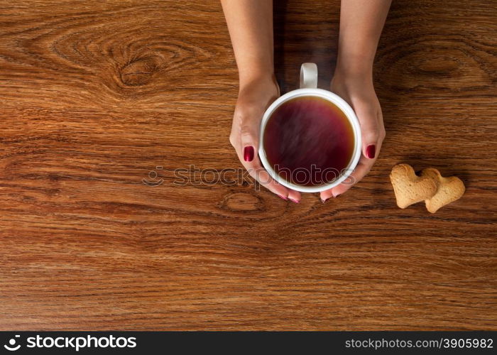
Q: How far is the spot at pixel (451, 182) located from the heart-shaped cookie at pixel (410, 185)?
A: around 5.0 cm
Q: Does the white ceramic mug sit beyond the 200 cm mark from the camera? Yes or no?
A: no
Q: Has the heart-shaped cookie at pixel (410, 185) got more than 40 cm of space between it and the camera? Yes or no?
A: yes
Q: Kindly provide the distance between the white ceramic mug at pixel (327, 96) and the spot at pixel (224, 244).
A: around 22.4 cm
